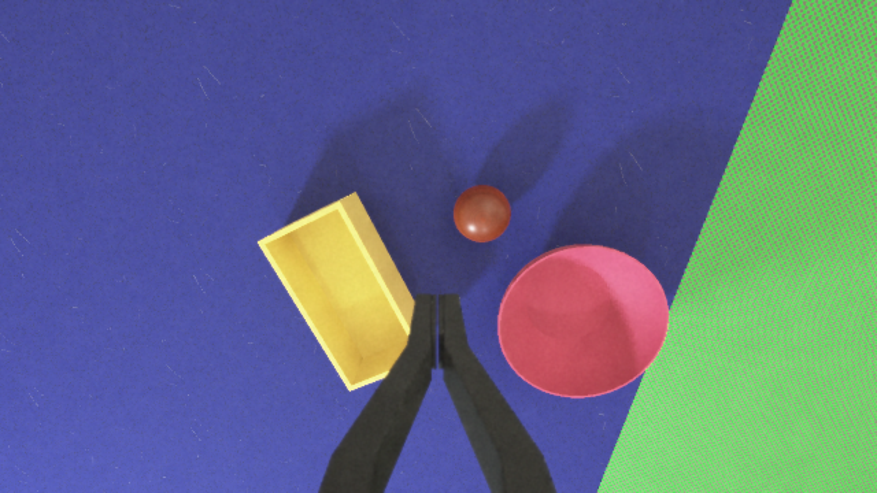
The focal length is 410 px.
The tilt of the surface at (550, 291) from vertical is 90 degrees.
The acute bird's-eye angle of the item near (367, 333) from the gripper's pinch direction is 64 degrees.
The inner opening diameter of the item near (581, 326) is 111 millimeters.
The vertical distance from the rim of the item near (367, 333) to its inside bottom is 38 millimeters.
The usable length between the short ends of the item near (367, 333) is 122 millimeters.
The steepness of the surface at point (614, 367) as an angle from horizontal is 66 degrees.
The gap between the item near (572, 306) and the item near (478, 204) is 27 millimeters.
